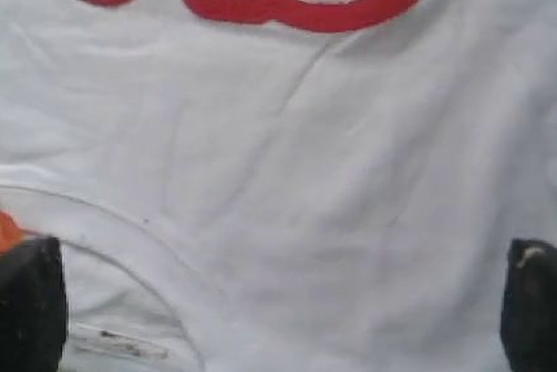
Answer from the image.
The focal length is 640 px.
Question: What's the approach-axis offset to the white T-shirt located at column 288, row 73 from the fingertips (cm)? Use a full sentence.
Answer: The white T-shirt lies ahead of the gripper tips, along the gripper axis, by 13.4 centimeters.

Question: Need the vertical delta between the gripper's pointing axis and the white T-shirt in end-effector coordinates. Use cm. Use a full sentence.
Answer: Aligning the fingers with the white T-shirt, as seen in the wrist camera, takes a vertical move of 0.1 centimeters up.

